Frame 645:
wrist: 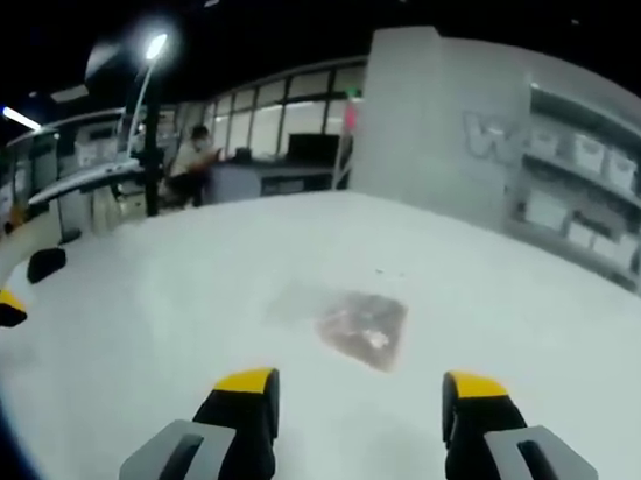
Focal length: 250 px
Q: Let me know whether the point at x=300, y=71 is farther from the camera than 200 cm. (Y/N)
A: Y
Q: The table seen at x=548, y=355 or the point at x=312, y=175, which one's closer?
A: the table seen at x=548, y=355
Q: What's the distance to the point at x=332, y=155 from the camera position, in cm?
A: 287.2 cm
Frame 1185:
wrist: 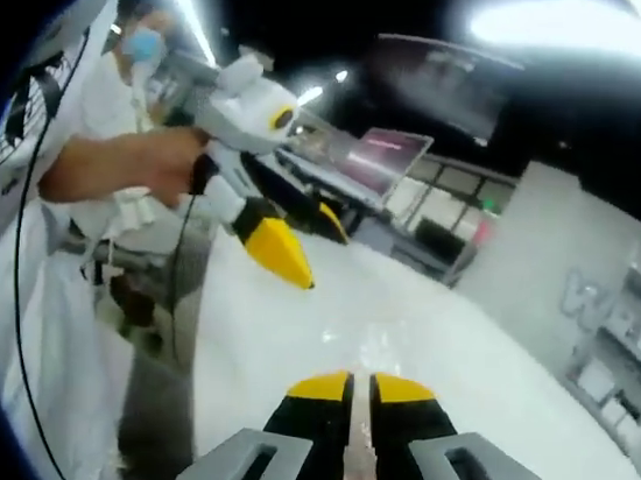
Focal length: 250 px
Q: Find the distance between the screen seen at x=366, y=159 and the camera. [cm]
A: 79.4 cm
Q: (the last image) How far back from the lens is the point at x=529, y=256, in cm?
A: 195.9 cm
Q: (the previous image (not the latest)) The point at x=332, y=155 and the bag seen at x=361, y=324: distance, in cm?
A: 286.6 cm
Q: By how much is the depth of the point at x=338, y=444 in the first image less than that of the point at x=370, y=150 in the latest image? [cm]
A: 68.9 cm
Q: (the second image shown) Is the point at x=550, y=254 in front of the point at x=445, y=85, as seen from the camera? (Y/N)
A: N
